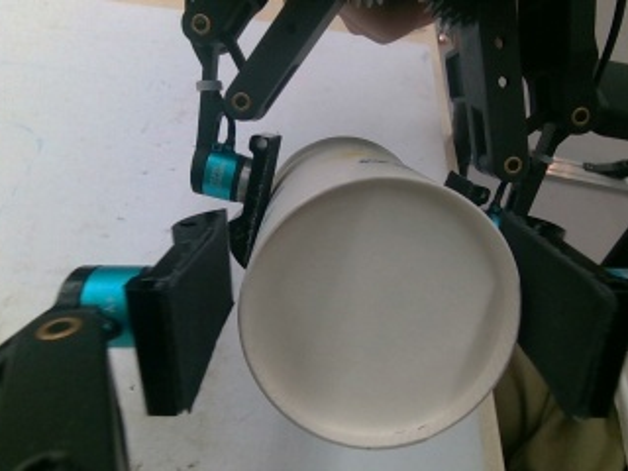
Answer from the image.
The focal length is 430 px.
Prompt: Depth of the spot at pixel (197, 34) from the viewer? No need to be exact.
Response: The spot at pixel (197, 34) appears at a camera distance of 0.12 metres.

Prompt: The spot at pixel (483, 26) is how far from the camera? No need to be exact.
Response: From the viewpoint of this photo, the spot at pixel (483, 26) is 0.12 metres away.

Prompt: what's the real distance the spot at pixel (112, 83) to the spot at pixel (116, 103)
No need to be exact.
Response: From the spot at pixel (112, 83) to the spot at pixel (116, 103) it is 0.03 metres.

Prompt: Tell which is farther away: the spot at pixel (116, 103) or the spot at pixel (625, 301).
Response: Ranking the spot at pixel (116, 103) and the spot at pixel (625, 301) by depth, the farther comes out as the spot at pixel (116, 103).

Prompt: Next, the distance between the spot at pixel (625, 301) and the spot at pixel (456, 379). No need to be exact.
Response: The Euclidean distance from the spot at pixel (625, 301) to the spot at pixel (456, 379) measures 0.03 metres.

